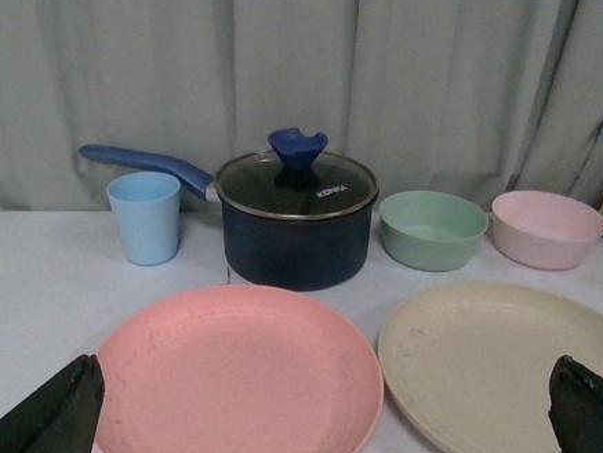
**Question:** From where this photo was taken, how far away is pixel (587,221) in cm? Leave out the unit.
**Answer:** 65.4

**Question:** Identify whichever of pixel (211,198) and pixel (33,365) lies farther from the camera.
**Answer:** pixel (211,198)

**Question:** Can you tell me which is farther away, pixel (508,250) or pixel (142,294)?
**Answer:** pixel (508,250)

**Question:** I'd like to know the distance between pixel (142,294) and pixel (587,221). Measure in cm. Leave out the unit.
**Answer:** 50.7

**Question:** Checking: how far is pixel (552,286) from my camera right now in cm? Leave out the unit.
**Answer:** 59.7

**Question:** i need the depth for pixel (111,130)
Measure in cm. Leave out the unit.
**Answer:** 62.1

